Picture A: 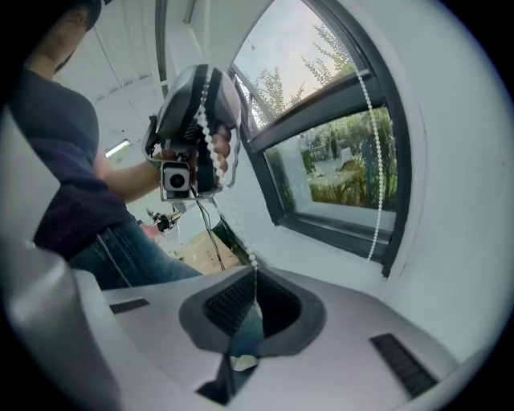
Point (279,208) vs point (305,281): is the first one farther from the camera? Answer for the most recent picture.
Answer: Yes
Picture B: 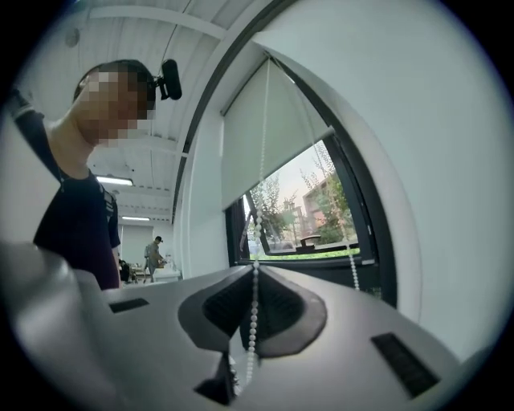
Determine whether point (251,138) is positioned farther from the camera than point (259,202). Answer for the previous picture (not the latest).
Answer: No
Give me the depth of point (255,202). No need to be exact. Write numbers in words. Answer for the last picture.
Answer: Ninety centimetres
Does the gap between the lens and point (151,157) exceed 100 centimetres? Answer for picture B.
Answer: Yes
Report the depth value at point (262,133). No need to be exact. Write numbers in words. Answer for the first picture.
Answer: Sixty centimetres
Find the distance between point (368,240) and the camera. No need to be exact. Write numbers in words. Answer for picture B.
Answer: Twenty-four centimetres
